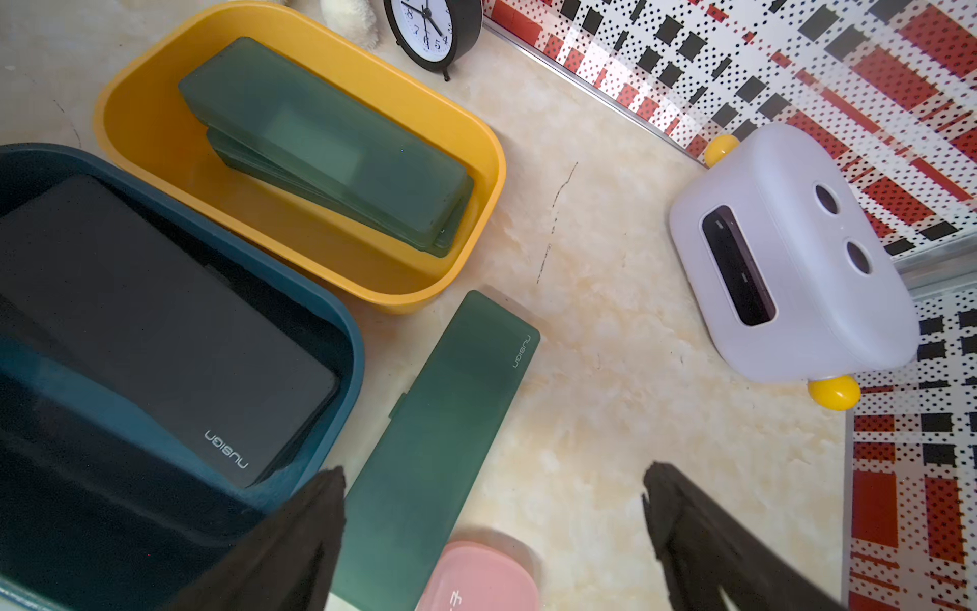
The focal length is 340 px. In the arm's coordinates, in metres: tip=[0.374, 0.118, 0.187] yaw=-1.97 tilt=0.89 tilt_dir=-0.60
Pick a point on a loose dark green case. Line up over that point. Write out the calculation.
Loose dark green case: at (437, 439)
Spot straight below the gripper: (439, 473)
Error right in the picture ≈ -0.002 m
Error up in the picture ≈ 0.021 m
Picture right, in the arm's axes = (cos(yaw), sin(yaw)) = (cos(-1.97), sin(-1.97)) = (-0.389, -0.921)
Picture up, in the arm's axes = (-sin(yaw), cos(yaw)) = (0.921, -0.389)
Move = error right * picture right + error up * picture up = -0.002 * (-0.389, -0.921) + 0.021 * (0.921, -0.389) = (0.020, -0.006) m
Target = tip + move = (0.374, 0.118) + (0.020, -0.006) = (0.394, 0.112) m
Distance to move = sqrt(0.020^2 + (-0.006)^2) = 0.021 m
Lined up already (within 0.02 m)? 0.021 >= 0.02, so no
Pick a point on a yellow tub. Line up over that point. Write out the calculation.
Yellow tub: at (137, 133)
Spot straight below the gripper: (439, 473)
Error right in the picture ≈ -0.219 m
Error up in the picture ≈ 0.196 m
Picture right, in the arm's axes = (cos(yaw), sin(yaw)) = (cos(-1.97), sin(-1.97)) = (-0.389, -0.921)
Picture up, in the arm's axes = (-sin(yaw), cos(yaw)) = (0.921, -0.389)
Move = error right * picture right + error up * picture up = -0.219 * (-0.389, -0.921) + 0.196 * (0.921, -0.389) = (0.266, 0.125) m
Target = tip + move = (0.374, 0.118) + (0.266, 0.125) = (0.640, 0.243) m
Distance to move = sqrt(0.266^2 + 0.125^2) = 0.294 m
Lined up already (within 0.02 m)? 0.294 >= 0.02, so no
